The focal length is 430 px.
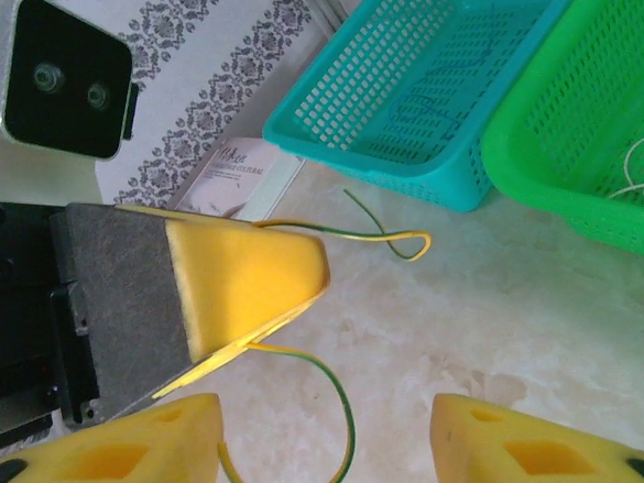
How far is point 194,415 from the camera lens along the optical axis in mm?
77

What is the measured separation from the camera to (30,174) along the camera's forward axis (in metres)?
0.14

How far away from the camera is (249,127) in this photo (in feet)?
2.50

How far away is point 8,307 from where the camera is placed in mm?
116

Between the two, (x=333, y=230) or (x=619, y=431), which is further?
(x=333, y=230)

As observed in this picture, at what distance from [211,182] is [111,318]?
54.8 cm

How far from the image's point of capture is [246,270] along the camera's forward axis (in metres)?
0.11

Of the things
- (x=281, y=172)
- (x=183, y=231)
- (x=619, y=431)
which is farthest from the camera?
(x=281, y=172)

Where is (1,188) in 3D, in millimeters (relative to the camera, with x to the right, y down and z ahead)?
(-100, -17, 135)

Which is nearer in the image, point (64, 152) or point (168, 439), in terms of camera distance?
point (168, 439)

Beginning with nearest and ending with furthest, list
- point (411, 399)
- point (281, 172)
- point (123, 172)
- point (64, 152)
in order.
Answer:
point (64, 152) → point (411, 399) → point (281, 172) → point (123, 172)

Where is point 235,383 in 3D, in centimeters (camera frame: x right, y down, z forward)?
(-9.0, 14.7, 44.5)

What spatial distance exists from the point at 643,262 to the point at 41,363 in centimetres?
33.9

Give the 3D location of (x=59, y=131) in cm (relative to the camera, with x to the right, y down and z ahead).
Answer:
(-8.2, -3.4, 13.6)

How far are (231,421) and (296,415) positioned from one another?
8.0 cm

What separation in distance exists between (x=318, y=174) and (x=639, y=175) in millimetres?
345

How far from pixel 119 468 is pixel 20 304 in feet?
0.24

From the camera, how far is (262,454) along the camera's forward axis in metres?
0.38

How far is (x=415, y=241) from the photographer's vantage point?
409mm

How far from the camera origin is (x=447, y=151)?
0.30m

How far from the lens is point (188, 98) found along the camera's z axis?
688 mm

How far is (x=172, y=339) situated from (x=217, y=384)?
38.7 centimetres

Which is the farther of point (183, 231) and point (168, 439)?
point (183, 231)
